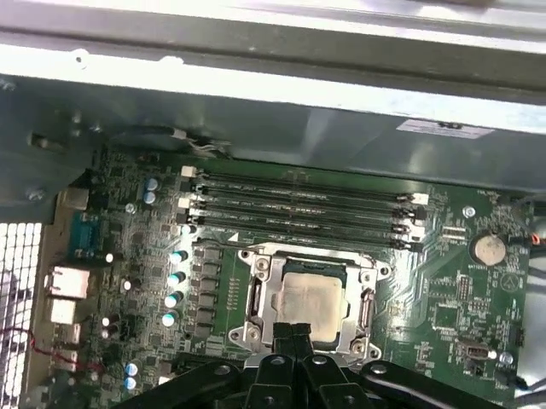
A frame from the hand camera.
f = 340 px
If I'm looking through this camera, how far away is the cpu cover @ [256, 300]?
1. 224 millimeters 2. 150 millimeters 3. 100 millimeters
1.
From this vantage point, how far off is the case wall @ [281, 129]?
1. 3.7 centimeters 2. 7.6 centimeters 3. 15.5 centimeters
3.
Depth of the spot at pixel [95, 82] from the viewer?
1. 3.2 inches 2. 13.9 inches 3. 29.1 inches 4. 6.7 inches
1.
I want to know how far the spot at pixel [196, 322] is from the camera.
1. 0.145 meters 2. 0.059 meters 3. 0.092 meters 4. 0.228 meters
4.
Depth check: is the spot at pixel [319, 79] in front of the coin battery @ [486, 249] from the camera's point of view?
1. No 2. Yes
2.
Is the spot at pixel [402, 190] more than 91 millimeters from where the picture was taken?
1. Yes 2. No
1.
